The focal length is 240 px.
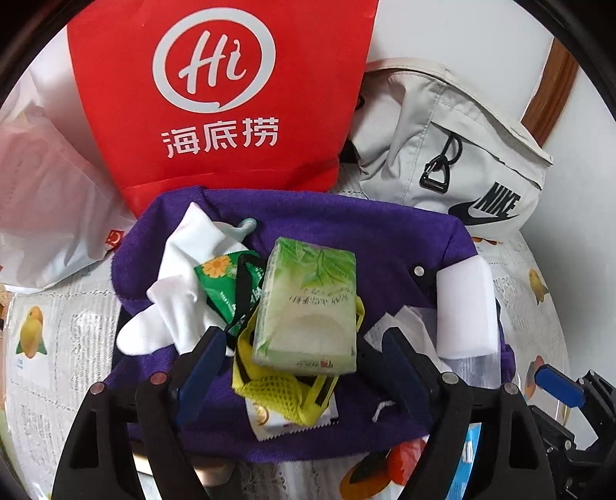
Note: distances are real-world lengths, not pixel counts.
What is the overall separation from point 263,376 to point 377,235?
17.7 centimetres

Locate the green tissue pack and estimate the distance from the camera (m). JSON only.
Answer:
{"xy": [308, 304], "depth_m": 0.122}

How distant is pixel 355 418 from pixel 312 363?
0.08 m

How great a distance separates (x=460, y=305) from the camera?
164 mm

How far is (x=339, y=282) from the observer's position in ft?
0.44

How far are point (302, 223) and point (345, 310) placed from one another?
122mm

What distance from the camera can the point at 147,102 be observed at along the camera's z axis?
11.1 centimetres

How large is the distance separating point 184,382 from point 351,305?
9.3 cm

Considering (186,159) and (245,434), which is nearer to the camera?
(245,434)

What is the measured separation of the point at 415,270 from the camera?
0.22 m

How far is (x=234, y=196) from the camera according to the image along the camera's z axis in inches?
7.89

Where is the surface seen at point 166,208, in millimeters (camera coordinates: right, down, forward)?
(-127, -55, 187)

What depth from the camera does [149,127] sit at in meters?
0.13

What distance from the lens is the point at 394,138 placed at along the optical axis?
0.19m

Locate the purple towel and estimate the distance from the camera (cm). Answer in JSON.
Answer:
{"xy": [347, 218], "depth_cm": 22.7}

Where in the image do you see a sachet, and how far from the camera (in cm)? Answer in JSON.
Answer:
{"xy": [223, 284], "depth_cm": 15.8}

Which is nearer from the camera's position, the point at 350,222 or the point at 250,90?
the point at 250,90

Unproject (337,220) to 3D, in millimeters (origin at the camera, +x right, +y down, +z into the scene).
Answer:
(32, -46, 229)

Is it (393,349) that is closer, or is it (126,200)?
(393,349)

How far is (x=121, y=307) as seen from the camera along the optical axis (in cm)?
13.7
